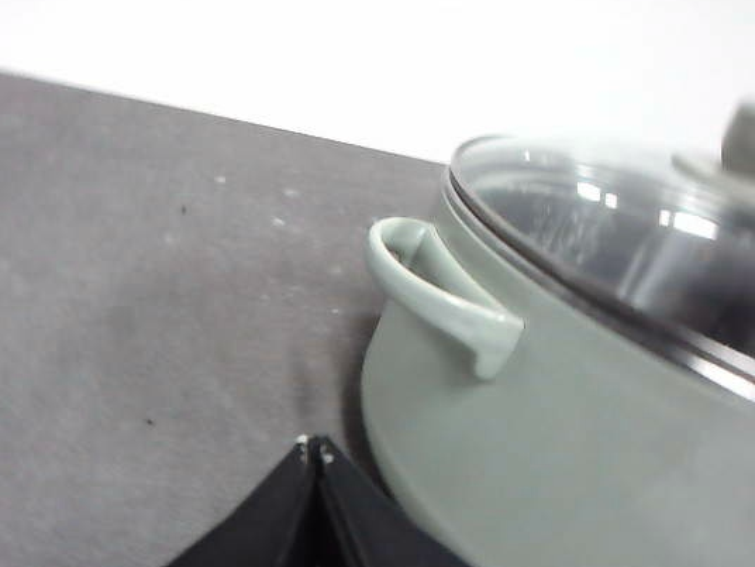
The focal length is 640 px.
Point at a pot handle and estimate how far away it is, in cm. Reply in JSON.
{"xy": [455, 306], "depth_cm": 20.4}
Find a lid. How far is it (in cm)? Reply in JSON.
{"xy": [590, 219], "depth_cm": 35.2}
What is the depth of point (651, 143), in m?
0.81
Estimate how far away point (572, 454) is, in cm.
20.3
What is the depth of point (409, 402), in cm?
25.8
